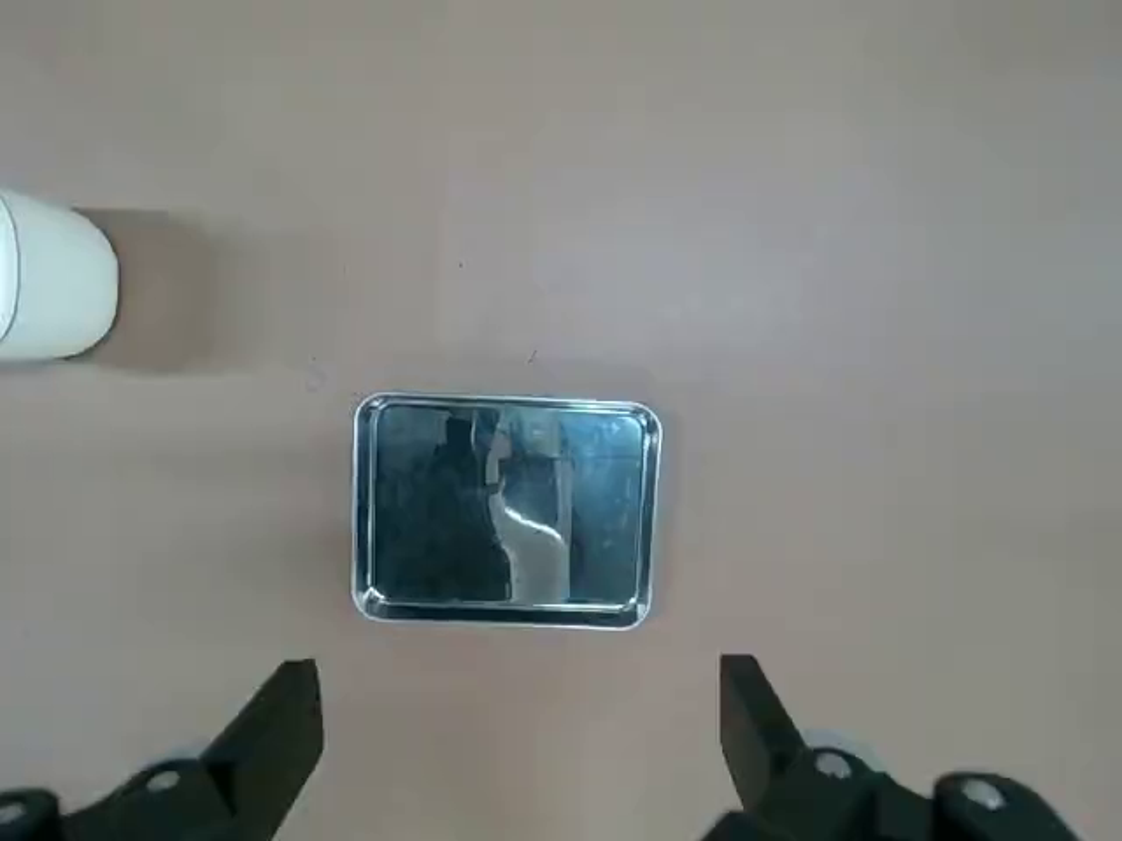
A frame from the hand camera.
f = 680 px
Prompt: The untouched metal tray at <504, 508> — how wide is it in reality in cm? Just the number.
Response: 26.6

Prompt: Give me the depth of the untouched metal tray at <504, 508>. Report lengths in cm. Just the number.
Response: 60.3

